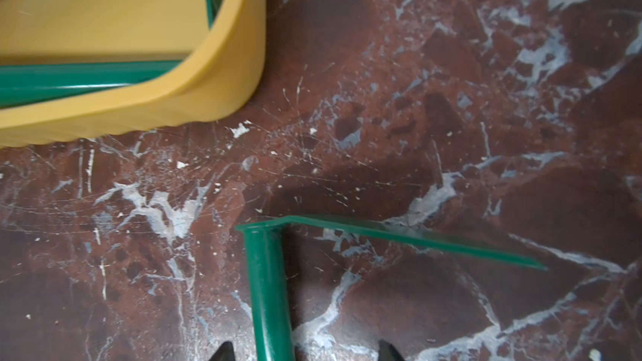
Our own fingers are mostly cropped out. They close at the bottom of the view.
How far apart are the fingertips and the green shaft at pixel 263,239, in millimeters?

About 67 millimeters.

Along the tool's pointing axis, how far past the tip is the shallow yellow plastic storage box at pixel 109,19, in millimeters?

Around 173 millimeters to go.

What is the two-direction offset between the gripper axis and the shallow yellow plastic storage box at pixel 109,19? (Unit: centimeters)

You'd move 15.2 centimeters to the left and 12.1 centimeters up.

